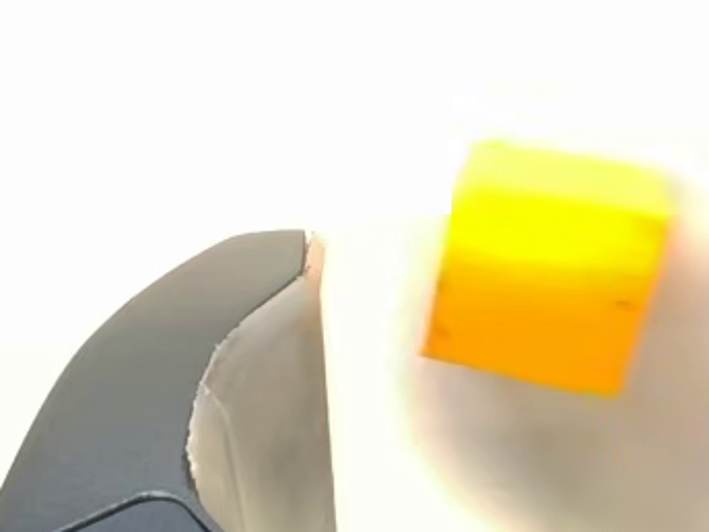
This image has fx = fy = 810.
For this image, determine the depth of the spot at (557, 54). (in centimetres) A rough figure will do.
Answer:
17 cm
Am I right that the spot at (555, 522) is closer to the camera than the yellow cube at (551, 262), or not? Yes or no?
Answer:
no
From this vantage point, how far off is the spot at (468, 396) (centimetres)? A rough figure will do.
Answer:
21 cm
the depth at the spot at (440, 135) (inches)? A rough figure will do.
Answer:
7 in
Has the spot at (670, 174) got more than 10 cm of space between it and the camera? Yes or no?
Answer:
yes
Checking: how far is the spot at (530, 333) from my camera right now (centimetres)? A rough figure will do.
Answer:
15 cm
